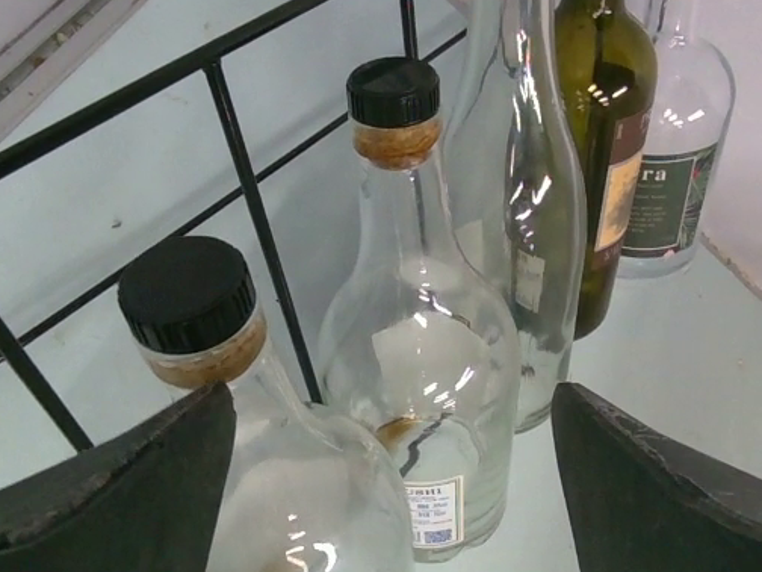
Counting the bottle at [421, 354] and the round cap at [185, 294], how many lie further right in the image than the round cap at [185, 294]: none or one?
one

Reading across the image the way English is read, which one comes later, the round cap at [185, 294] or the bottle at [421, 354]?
the bottle

